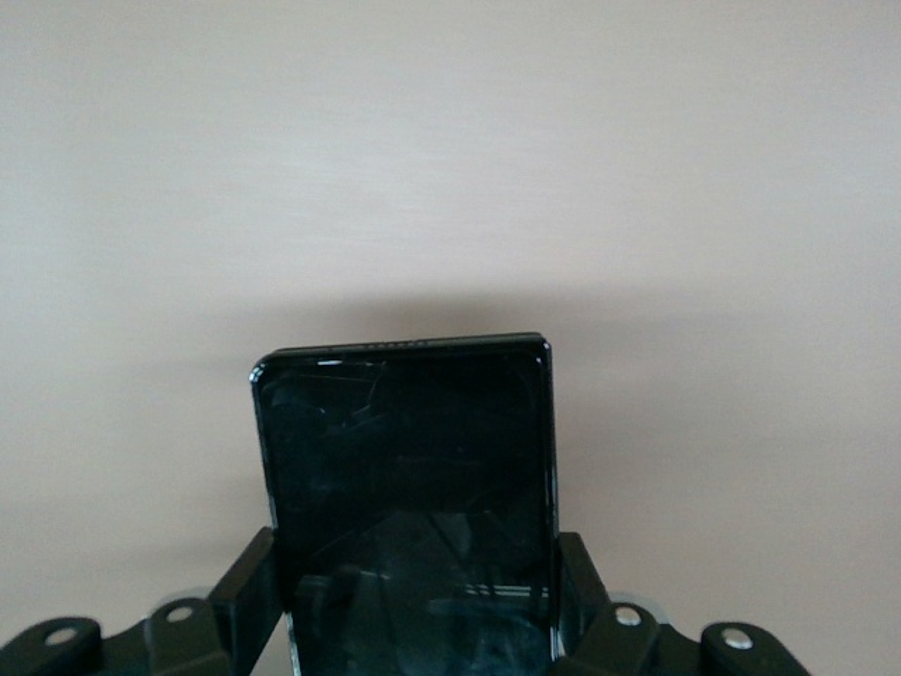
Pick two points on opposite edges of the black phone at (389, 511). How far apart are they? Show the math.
Actual size ≈ 7.1 cm
Edge pixels: (272, 517), (556, 503)
Apparent size = √((556 - 272)² + (517 - 503)²) = 284 px
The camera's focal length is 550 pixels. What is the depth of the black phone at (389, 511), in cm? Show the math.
Distance from the camera = focal length × actual size / apparent size = 550 × 7.1 / 284 = 13.8 cm
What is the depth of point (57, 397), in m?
0.214
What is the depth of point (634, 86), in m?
0.204
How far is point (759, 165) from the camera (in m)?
0.211
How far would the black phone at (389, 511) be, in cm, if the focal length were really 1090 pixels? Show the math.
Distance from the camera = focal length × actual size / apparent size = 1090 × 7.1 / 284 = 27.2 cm
